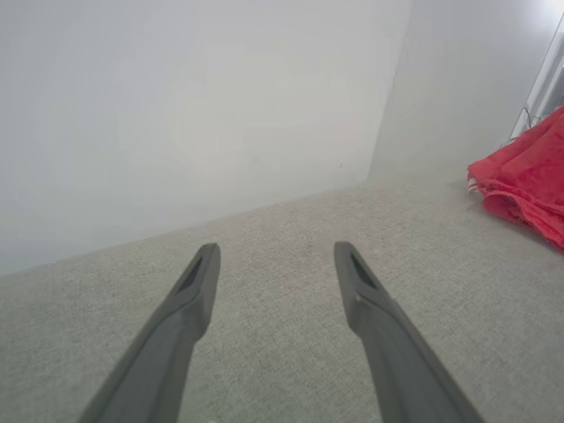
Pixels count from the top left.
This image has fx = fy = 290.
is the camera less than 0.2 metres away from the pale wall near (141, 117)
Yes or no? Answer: No
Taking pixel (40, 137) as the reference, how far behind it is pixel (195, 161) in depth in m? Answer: About 0.12 metres
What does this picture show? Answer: Two grey gripper fingers point over a plain grey surface with pale walls behind it and a crumpled red cloth-like item at the right edge.
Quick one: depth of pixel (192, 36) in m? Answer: About 0.35 metres
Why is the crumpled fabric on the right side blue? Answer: It isn't blue; it's red.
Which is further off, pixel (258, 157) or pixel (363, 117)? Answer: Pixel (363, 117)
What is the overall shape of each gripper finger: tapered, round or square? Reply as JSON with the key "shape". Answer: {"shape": "tapered"}
